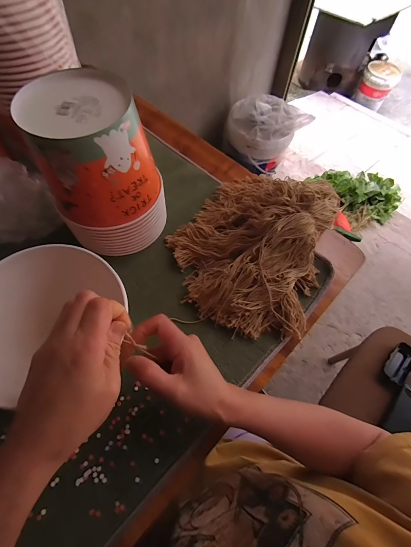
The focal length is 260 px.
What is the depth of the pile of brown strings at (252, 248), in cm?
42.0
